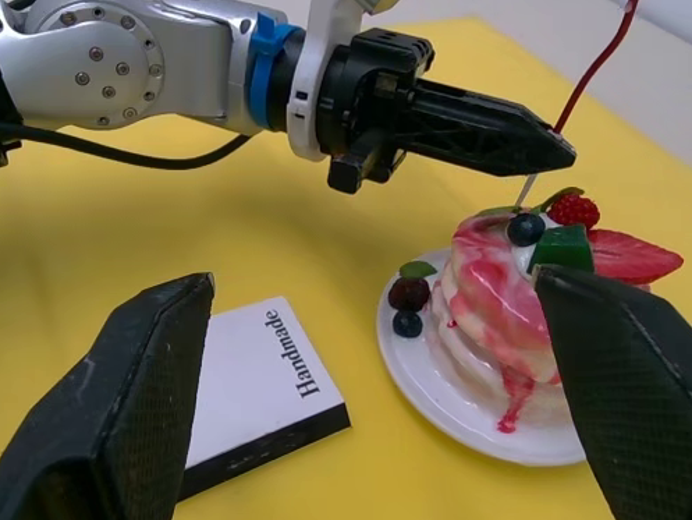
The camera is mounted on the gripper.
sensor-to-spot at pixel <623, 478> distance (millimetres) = 78
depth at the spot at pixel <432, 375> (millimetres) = 242
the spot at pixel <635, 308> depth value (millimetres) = 77
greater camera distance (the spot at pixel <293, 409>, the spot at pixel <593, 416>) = spot at pixel <293, 409>
